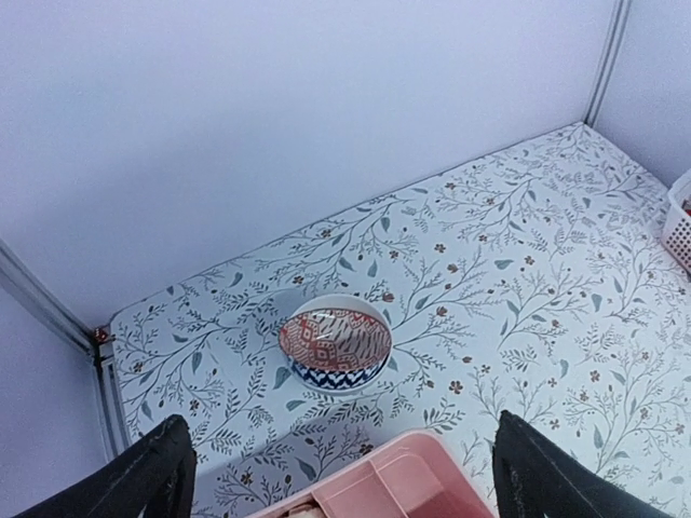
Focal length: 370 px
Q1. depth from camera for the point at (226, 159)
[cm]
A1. 43.0

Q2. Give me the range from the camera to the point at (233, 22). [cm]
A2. 31.6

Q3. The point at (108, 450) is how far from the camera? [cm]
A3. 38.5

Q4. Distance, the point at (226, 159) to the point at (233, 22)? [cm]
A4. 17.0

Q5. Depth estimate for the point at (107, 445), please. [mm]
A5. 389

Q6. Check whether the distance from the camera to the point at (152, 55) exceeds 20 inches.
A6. No

